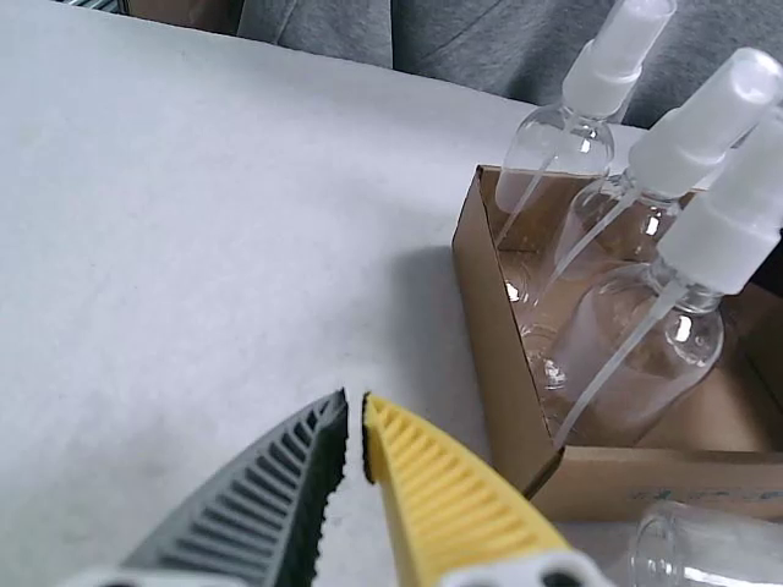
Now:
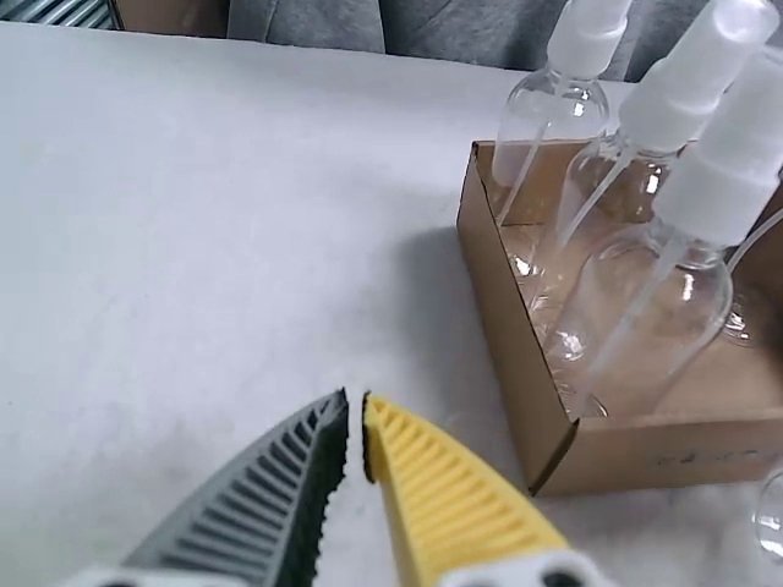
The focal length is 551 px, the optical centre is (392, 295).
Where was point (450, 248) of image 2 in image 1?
[444, 268]
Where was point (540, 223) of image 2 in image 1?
[534, 251]
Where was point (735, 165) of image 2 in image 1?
[741, 217]
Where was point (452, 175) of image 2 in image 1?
[451, 196]
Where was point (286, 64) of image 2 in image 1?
[296, 70]
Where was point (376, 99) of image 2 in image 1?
[381, 115]
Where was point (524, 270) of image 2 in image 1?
[513, 296]
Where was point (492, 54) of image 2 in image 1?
[497, 87]
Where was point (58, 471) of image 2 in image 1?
[31, 455]
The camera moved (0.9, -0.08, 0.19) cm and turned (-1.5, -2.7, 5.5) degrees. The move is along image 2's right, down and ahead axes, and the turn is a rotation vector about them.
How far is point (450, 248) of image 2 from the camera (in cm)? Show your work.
Match in image 1: (444, 268)
Lens distortion: small
With the camera's turn undone = (444, 268) rotated by (1.5, 2.7, -5.5) degrees = (467, 247)
Parallax in x = 467 - 450 = 17 px
Pixels from centre = 467 - 392 = 75 px
Depth = (focal length × move right - pixels from centre × move ahead) / parallax = (551 × 0.9 - 75 × 0.19) / 17 = (495.9 - 14.25) / 17 = 481.65 / 17 = 28.3 cm
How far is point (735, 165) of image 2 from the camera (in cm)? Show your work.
Match in image 1: (741, 217)
Lens distortion: small
With the camera's turn undone = (741, 217) rotated by (1.5, 2.7, -5.5) degrees = (770, 164)
Parallax in x = 770 - 735 = 35 px
Pixels from centre = 770 - 392 = 378 px
Depth = (focal length × move right - pixels from centre × move ahead) / parallax = (551 × 0.9 - 378 × 0.19) / 35 = (495.9 - 71.82) / 35 = 424.08 / 35 = 12.1 cm
